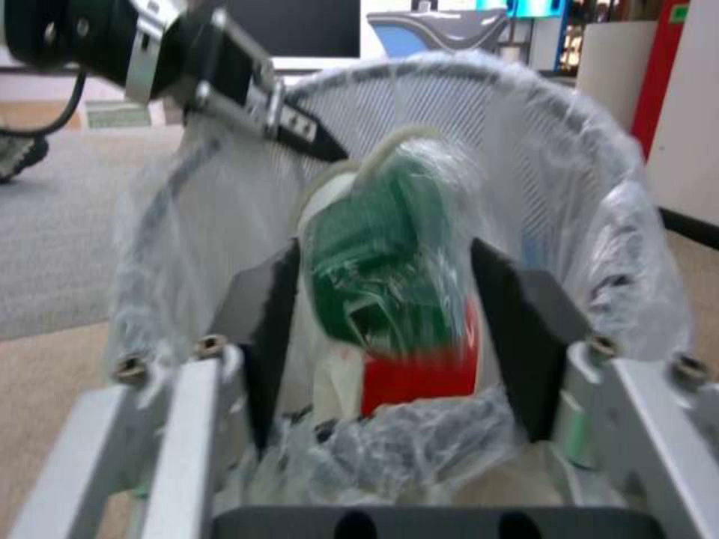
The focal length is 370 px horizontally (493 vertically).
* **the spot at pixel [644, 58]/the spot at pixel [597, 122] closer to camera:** spot at pixel [597, 122]
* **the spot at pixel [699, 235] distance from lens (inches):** 42.6
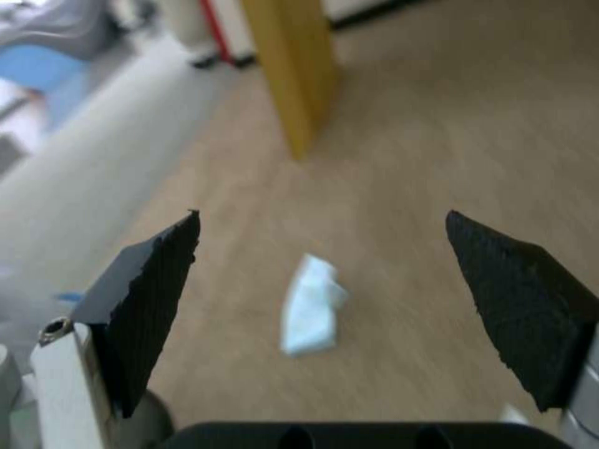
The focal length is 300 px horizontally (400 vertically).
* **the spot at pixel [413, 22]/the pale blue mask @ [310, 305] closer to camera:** pale blue mask @ [310, 305]
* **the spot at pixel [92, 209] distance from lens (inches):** 43.9
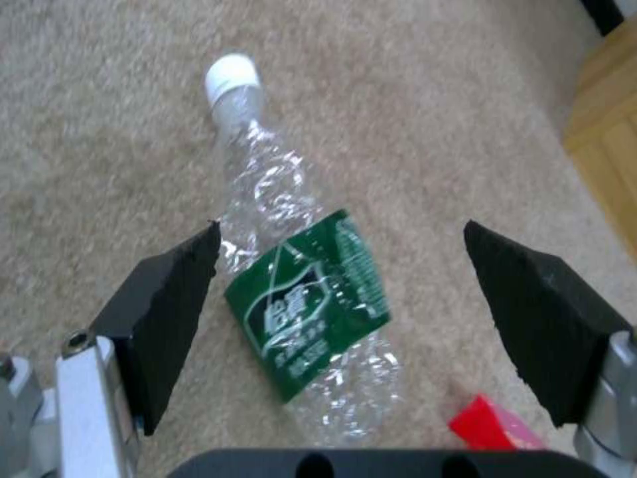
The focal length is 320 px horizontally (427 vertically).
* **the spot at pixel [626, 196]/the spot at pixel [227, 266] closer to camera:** spot at pixel [227, 266]
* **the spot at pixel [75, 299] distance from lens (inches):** 5.4
